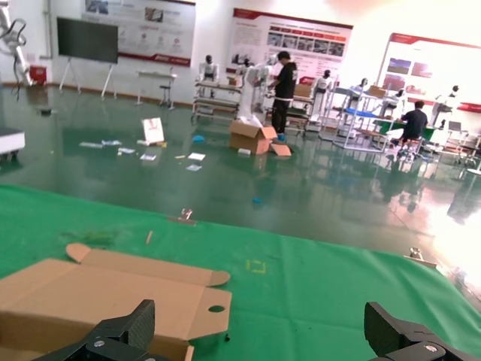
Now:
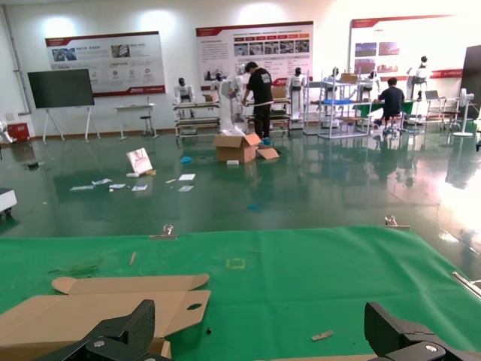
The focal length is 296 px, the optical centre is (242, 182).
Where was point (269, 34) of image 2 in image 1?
[306, 29]
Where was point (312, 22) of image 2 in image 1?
[352, 27]
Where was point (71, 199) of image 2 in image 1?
[77, 154]
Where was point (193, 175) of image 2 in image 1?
[203, 156]
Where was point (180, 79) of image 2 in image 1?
[208, 56]
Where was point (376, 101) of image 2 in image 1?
[398, 121]
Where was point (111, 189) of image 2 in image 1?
[120, 152]
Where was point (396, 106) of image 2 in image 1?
[417, 130]
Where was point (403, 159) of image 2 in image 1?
[411, 184]
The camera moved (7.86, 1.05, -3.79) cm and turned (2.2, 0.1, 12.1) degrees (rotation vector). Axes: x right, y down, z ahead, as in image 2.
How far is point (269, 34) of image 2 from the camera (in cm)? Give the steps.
Same point in image 1: (306, 29)
Lens distortion: small
Corrected for the turn = (306, 29) rotated by (-2.2, -0.1, -12.1) degrees = (273, 33)
Disparity in x = 273 - 269 = 4 px, too small to triangulate
Estimated depth ≈ 687.0 cm
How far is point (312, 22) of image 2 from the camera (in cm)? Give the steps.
Same point in image 1: (352, 27)
Lens distortion: small
Corrected for the turn = (352, 27) rotated by (-2.2, -0.1, -12.1) degrees = (316, 22)
Disparity in x = 316 - 312 = 4 px, too small to triangulate
Estimated depth ≈ 679.7 cm
